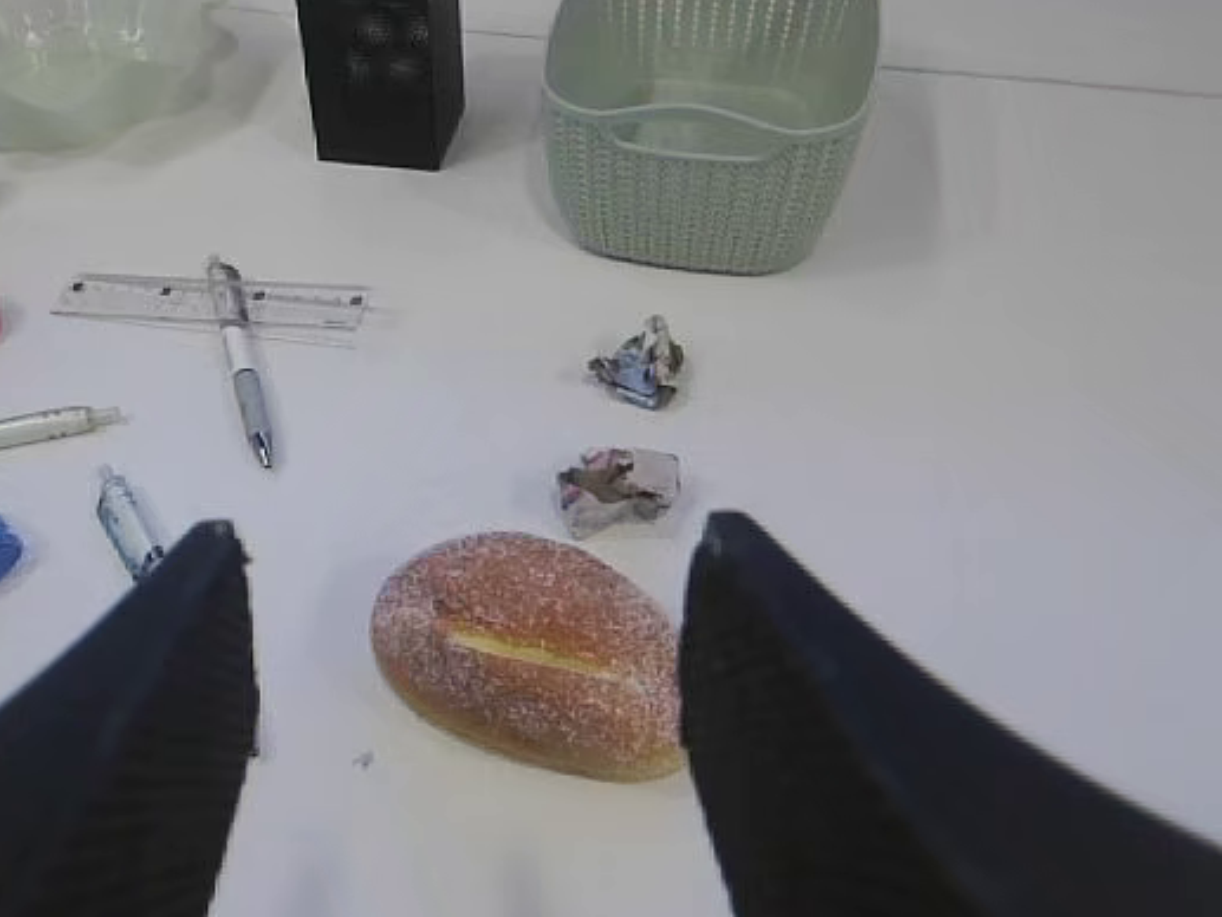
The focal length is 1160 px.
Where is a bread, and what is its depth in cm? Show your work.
Position in the image: (516, 639)
Opposite edges: (510, 755), (563, 544)
Apparent span = sqrt((563 - 510)**2 + (755 - 544)**2) = 218 px
Actual span ~ 6.7 cm
Depth = focal length * actual span / apparent span = 1160 * 6.7 / 218 = 35.7 cm
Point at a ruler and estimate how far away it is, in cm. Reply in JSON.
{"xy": [159, 301], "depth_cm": 56.7}
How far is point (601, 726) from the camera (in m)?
0.344
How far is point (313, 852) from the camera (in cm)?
36.5
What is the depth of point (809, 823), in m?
0.084
